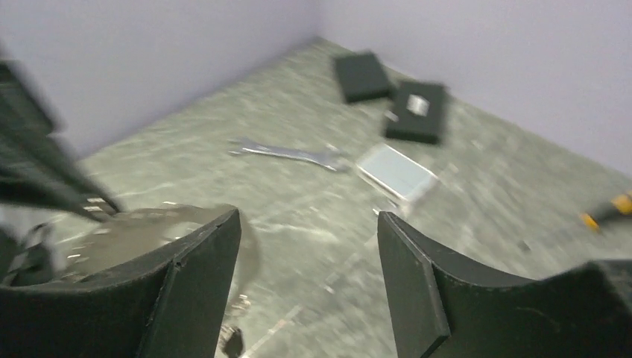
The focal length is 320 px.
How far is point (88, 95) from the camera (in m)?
0.584
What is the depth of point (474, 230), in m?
0.447
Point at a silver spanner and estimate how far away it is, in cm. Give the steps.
Location: (330, 159)
Edge pixels: (230, 141), (345, 160)
Size in the image = √((345 - 230)² + (160 - 141)²) = 117 px
True size ≈ 22.1 cm
Depth = focal length · true size / size in the image = 320 · 22.1 / 117 = 60.4 cm
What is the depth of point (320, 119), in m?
0.633
